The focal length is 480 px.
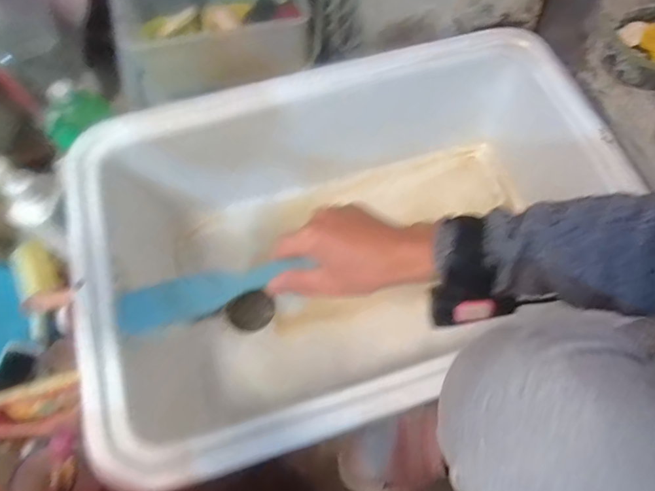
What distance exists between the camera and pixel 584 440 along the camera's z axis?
0.196 metres

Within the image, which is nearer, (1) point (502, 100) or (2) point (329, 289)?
(2) point (329, 289)

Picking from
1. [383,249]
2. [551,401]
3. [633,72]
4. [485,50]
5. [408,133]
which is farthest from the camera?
[408,133]

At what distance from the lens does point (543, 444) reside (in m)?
0.198

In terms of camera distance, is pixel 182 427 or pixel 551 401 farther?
pixel 182 427

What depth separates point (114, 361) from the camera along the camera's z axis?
468 mm

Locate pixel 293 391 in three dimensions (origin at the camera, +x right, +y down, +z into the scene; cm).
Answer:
(-4.0, 18.1, 60.7)

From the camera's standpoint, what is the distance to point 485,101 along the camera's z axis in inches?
26.62

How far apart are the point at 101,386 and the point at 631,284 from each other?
43.6 centimetres

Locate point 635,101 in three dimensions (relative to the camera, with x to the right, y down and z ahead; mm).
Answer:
(328, -153, 486)

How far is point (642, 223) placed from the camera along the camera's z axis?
0.290 metres

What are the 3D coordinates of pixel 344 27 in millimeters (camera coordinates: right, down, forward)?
(27, -315, 699)

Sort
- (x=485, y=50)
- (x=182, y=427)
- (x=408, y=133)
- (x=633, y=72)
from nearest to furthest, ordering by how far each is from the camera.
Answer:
(x=633, y=72) → (x=182, y=427) → (x=485, y=50) → (x=408, y=133)

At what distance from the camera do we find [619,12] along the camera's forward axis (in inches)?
20.86

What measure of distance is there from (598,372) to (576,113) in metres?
0.421

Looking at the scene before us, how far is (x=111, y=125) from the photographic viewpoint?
0.583 m

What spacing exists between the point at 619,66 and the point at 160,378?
0.597 m

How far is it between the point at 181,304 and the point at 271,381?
8.36 inches

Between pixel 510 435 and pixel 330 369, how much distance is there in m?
0.427

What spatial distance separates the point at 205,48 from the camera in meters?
0.659

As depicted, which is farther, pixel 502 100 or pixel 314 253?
pixel 502 100

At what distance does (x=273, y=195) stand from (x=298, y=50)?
20.4cm

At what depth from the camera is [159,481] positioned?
0.407 metres
